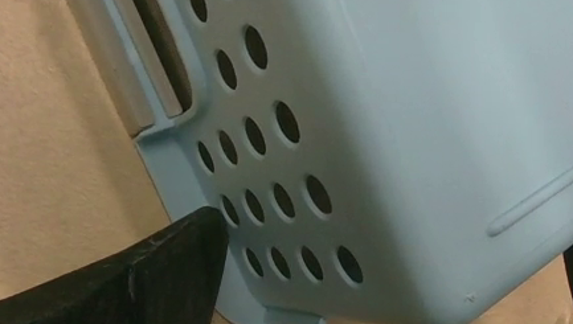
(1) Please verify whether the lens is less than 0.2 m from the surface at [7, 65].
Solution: Yes
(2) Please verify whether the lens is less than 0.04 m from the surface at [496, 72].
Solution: No
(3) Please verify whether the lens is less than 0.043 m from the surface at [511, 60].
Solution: No
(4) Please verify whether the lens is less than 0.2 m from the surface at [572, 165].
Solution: Yes
